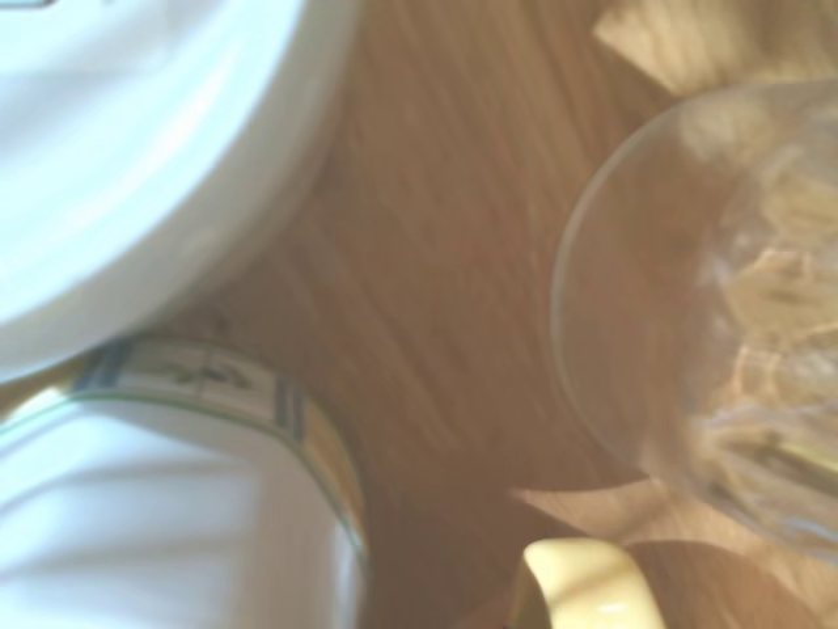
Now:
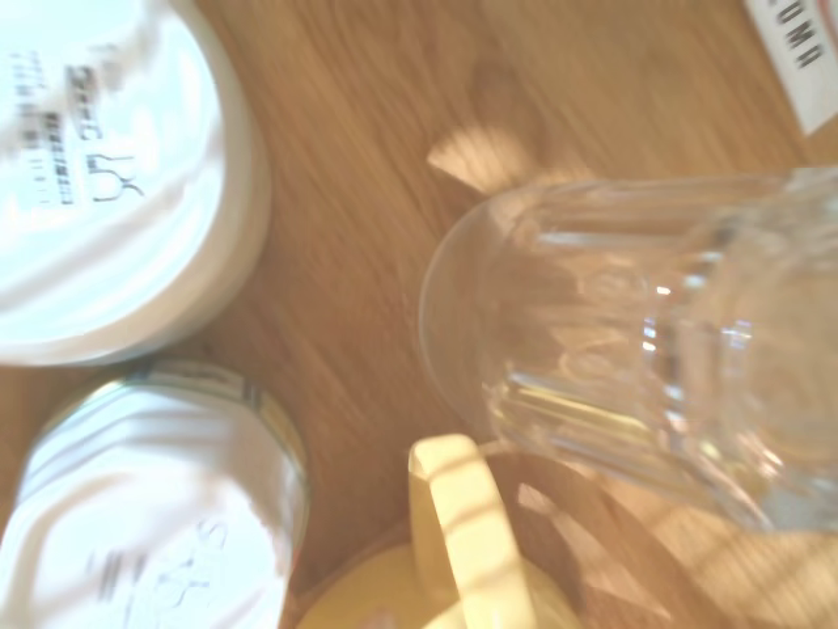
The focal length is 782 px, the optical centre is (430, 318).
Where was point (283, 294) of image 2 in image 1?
[344, 240]
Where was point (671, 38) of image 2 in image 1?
out of view
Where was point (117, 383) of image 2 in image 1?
[61, 391]
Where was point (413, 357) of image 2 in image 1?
[537, 349]
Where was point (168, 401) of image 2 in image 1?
[148, 440]
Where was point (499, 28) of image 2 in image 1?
out of view
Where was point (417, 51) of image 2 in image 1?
out of view
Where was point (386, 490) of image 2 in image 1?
[479, 545]
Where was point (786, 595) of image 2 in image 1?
out of view
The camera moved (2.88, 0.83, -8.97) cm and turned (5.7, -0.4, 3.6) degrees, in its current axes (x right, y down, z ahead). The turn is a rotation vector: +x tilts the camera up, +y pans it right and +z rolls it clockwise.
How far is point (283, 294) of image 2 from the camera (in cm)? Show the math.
In image 1: (344, 240)
Lens distortion: small
With the camera's turn undone = (344, 240) rotated by (-5.7, 0.4, -3.6) degrees = (348, 323)
Disparity in x = 348 − 283 = 65 px
Pixels from centre = 348 − 430 = -82 px
Depth = (focal length × move right − pixels from centre × move ahead) ÷ disparity = (782 × 2.88 − (-82) × (-8.97)) ÷ 65 = (2252.16 − 735.54) ÷ 65 = 1516.62 ÷ 65 = 23.3 cm
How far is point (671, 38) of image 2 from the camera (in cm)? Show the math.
In image 1: out of view, so can't triangulate
Depth by eye ≈ 25.3 cm
